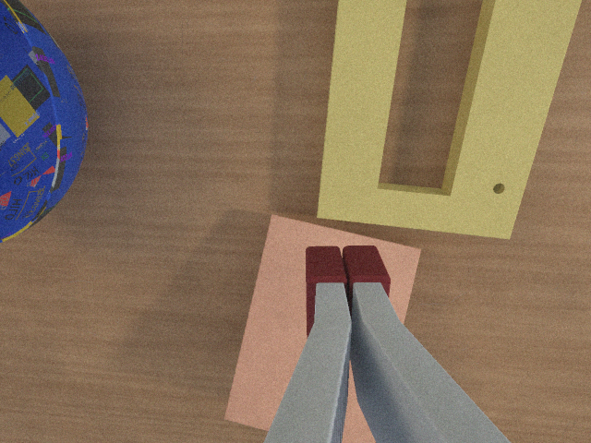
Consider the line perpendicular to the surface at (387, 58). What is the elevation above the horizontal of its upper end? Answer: 90°
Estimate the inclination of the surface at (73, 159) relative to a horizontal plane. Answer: 73°
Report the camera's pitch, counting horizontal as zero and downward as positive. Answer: 70°
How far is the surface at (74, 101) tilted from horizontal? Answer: 69°
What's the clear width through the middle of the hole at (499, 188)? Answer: 0.006 m
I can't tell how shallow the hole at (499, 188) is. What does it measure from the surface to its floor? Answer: 0.005 m
